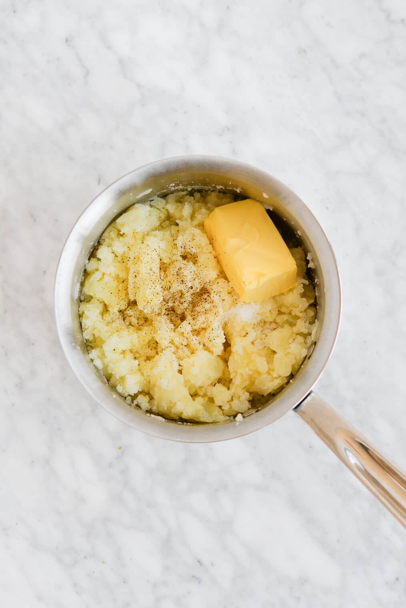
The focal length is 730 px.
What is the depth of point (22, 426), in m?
0.603
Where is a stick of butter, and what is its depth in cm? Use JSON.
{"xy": [250, 250], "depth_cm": 51.7}
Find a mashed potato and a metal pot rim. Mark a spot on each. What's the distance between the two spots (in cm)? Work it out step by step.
Mashed potato: pixel (187, 316), depth ≈ 53.5 cm
Metal pot rim: pixel (174, 180), depth ≈ 53.6 cm
Difference across the image ≈ 10.0 cm
Depth difference = 53.6 − 53.5 = 0.1 cm
Total distance = √(difference across the image² + depth difference²) = √(10.0² + 0.1²) = 10.0 cm
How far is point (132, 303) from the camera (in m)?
0.540
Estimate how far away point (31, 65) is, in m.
0.608
